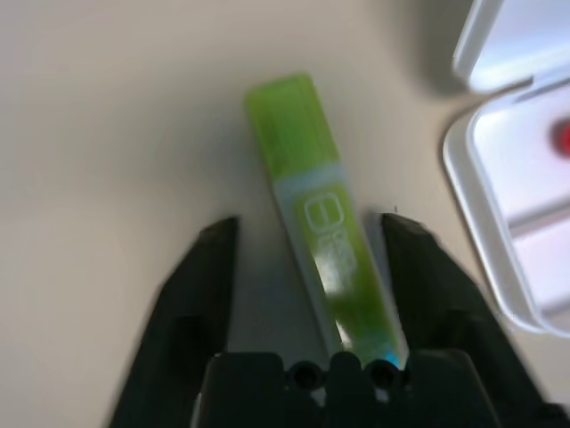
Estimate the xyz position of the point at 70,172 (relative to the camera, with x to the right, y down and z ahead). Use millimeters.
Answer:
(-81, -16, 131)

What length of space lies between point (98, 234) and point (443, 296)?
116mm

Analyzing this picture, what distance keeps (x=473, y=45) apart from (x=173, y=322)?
0.385ft

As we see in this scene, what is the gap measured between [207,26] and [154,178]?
0.064 meters

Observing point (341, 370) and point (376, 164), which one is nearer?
point (341, 370)

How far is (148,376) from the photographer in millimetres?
65

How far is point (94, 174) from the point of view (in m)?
0.131

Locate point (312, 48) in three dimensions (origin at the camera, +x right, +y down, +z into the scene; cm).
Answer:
(1.0, -6.6, 13.9)

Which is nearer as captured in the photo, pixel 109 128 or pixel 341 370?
pixel 341 370

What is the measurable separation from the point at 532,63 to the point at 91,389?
195mm

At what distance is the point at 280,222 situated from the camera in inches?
5.12

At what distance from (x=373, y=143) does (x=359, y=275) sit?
0.172 ft

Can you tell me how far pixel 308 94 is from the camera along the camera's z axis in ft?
0.399

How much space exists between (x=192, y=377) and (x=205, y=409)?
0.087 feet

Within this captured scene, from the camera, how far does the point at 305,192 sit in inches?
4.65

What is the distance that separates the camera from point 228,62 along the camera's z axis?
0.451 feet

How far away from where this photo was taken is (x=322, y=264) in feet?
0.380

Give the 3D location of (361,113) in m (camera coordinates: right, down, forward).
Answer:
(0.029, -0.040, 0.137)

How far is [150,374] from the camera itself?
0.066m

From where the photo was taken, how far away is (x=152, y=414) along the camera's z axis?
6.0cm

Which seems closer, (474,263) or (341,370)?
(341,370)
